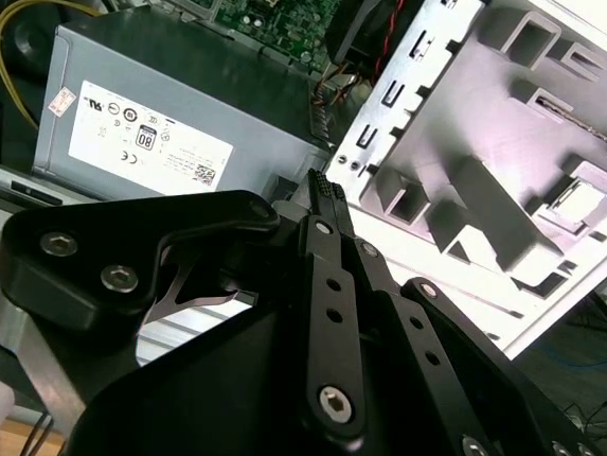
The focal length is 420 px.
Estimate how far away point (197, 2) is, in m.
0.304
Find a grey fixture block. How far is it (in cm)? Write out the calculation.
Location: (524, 35)
Endpoints: (493, 17), (548, 50)
Apparent span = sqrt((548 - 493)^2 + (50 - 17)^2) = 64 px
Real span: about 4.8 cm
Distance from the camera = focal length * real span / apparent span = 420 * 4.8 / 64 = 31.5 cm
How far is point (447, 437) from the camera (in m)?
0.064
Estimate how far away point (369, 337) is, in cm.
9.5
